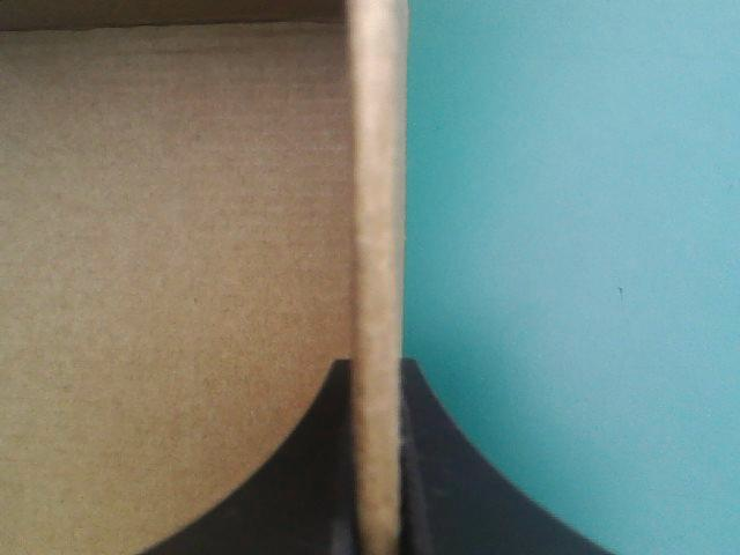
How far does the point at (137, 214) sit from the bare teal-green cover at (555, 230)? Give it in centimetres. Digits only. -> 26.3
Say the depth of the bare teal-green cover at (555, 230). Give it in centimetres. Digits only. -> 34.9
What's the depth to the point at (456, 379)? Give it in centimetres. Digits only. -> 33.6
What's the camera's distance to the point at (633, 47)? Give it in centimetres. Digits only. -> 37.0
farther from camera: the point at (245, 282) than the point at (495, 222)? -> no
